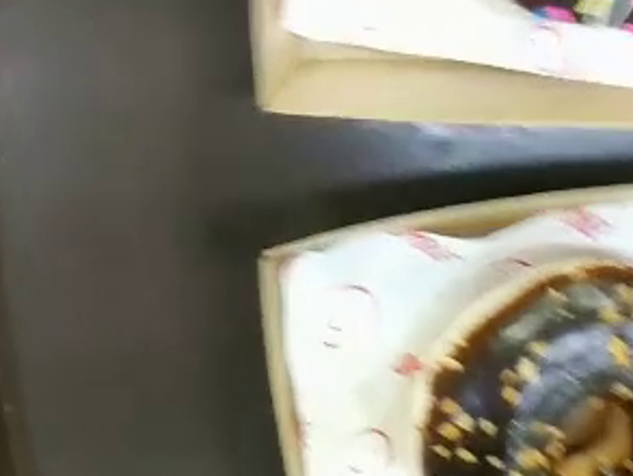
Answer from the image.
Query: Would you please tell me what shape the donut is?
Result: It is a round ring with a hole in the middle, partly cut off by the photo's edge.
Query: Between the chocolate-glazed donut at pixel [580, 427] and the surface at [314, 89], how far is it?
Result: Around 11 cm, point to point.
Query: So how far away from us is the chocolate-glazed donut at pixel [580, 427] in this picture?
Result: It's roughly 19 cm from the lens.
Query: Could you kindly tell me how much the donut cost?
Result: I'm sorry, but I can't tell the donut's price from this photo.
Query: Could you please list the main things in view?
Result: A donut, two paper-lined boxes and a dark surface.
